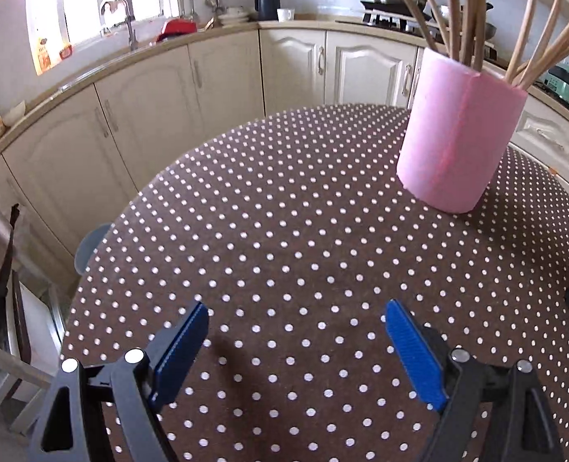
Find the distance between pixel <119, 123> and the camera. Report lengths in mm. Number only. 755
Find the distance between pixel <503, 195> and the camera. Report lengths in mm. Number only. 176
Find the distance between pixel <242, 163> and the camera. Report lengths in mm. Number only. 217
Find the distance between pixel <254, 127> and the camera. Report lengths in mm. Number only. 261
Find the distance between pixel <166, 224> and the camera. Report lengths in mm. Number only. 173
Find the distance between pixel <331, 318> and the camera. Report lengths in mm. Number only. 123
